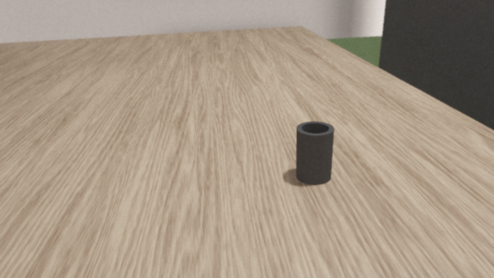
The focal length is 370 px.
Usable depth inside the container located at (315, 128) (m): 0.04
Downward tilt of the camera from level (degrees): 24
